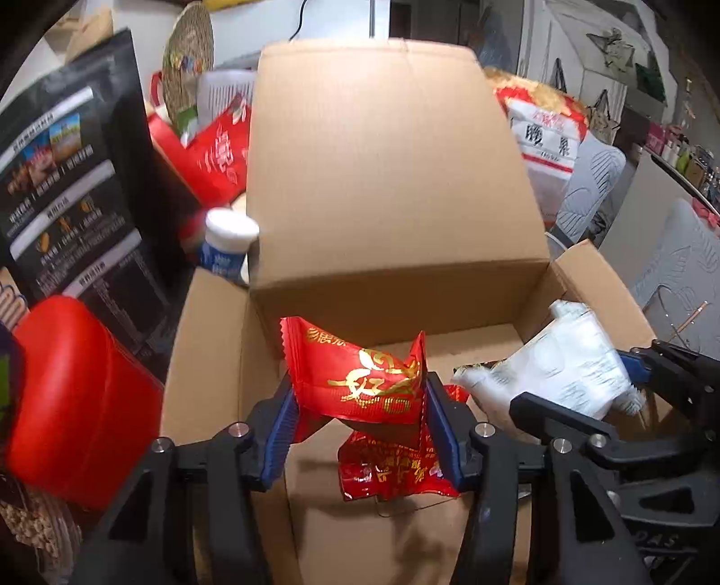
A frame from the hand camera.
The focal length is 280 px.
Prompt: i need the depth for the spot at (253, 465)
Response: Around 6.4 cm.

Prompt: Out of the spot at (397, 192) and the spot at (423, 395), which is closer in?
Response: The spot at (423, 395) is closest.

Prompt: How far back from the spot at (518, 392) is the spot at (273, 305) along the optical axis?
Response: That's about 6.3 cm.

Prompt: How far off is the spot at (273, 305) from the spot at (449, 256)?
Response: Around 12.1 cm.

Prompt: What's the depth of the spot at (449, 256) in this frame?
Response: The camera is 17.6 cm from the spot at (449, 256).

